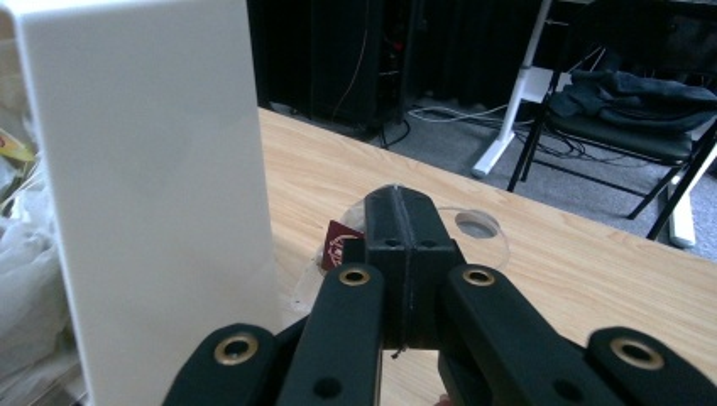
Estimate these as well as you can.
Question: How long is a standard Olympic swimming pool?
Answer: 50 metres

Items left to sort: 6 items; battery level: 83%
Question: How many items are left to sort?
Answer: There are 6 items left to sort.

Question: Looking at this photo, is the point at (153, 186) or the spot at (498, 21) farther from where the picture was taken?
Answer: the spot at (498, 21)

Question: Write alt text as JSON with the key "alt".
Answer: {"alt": "A black robotic gripper over a light wooden table beside a tall white panel, with a chair in the background"}

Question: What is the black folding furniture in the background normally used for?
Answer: Sitting on

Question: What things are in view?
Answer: A black gripper, a wooden table, a white panel, clear plastic items, a folding chair with dark fabric on it, and cables on a carpeted floor.

